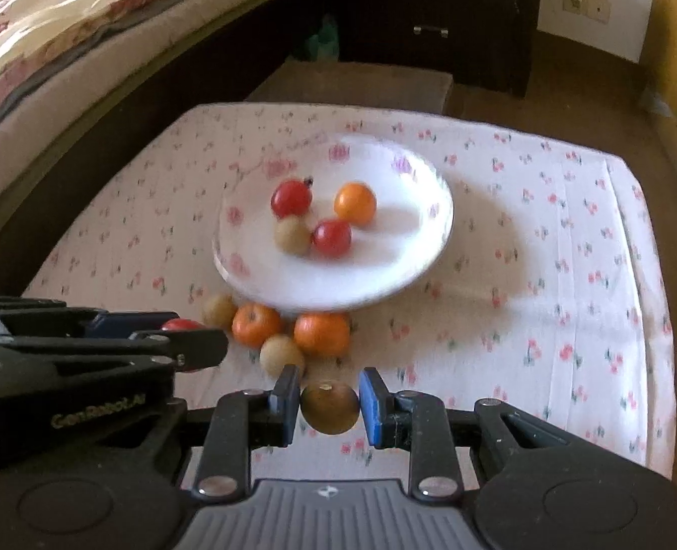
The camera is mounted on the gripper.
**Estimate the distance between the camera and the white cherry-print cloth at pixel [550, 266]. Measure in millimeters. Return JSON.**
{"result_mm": 259}

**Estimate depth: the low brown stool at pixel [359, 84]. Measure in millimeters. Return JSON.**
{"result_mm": 472}

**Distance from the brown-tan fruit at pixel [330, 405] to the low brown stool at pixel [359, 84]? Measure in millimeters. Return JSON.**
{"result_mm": 465}

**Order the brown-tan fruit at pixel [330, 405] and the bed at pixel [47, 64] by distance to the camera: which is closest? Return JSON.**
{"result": "brown-tan fruit"}

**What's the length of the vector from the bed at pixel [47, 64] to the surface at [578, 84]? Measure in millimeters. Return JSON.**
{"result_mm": 1363}

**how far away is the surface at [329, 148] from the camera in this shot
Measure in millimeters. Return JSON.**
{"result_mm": 333}

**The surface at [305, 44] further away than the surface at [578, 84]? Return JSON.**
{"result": false}

